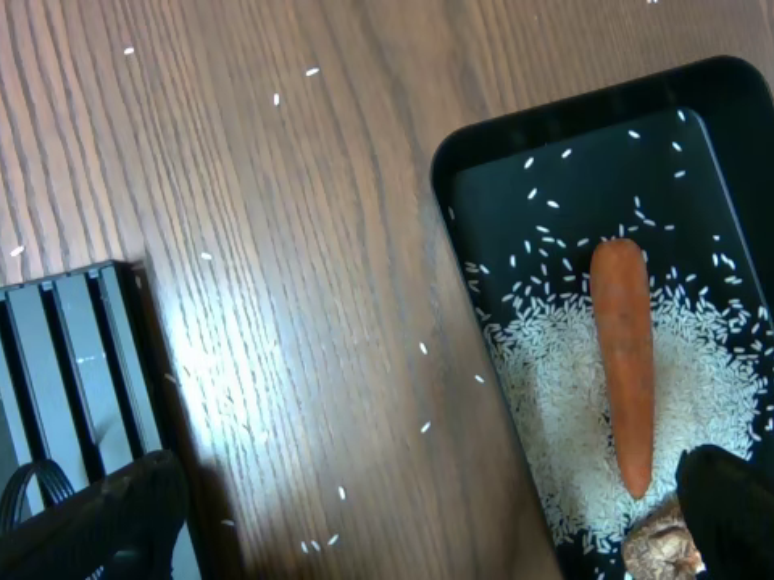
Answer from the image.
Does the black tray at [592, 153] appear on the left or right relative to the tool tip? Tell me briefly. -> Right, no doubt.
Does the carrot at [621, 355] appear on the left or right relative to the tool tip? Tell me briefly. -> Right, no doubt.
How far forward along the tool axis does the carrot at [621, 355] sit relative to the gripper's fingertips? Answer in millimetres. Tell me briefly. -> Approximately 149 mm.
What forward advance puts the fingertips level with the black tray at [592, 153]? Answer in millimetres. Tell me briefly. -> Looks like 222 mm.
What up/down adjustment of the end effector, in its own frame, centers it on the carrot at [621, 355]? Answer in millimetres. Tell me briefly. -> Move 70 mm down.
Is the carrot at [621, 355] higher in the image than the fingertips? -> Yes.
